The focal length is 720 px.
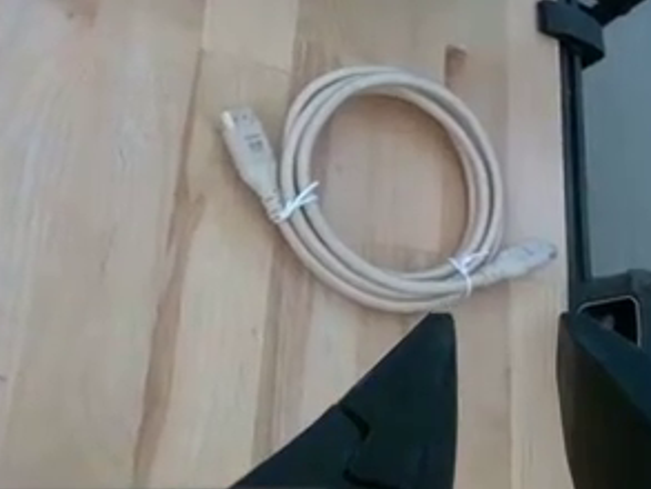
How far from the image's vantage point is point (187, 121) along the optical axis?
346 mm

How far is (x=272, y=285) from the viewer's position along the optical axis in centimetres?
34.3

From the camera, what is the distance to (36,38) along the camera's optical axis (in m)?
0.327

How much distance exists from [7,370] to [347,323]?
0.470 feet

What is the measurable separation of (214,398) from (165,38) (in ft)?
0.553

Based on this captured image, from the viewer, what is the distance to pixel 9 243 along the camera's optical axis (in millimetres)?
304

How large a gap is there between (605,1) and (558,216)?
414 mm

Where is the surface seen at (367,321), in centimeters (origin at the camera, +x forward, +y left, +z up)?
(35.9, -2.2, -3.8)

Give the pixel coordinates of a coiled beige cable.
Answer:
(389, 190)

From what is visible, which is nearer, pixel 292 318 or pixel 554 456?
pixel 292 318

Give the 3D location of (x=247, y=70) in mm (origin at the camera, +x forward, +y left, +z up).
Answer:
(365, 37, 87)

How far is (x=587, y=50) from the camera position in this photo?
0.481 metres

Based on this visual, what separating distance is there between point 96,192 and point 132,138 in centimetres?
2.9

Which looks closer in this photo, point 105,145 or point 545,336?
point 105,145

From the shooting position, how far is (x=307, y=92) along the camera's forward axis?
35.9cm

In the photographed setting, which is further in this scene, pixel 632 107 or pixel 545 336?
pixel 632 107

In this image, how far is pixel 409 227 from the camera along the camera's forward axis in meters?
0.382

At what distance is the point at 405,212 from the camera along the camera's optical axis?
1.256 ft
